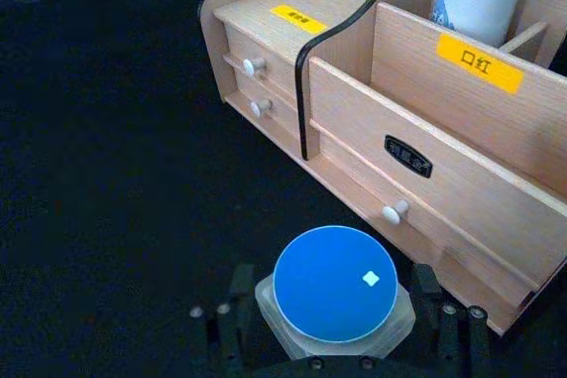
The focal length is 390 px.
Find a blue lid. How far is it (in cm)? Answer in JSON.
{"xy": [335, 282], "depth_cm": 16.6}
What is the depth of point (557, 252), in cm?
15.5
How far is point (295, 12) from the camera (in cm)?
28.3
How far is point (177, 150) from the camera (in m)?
0.31
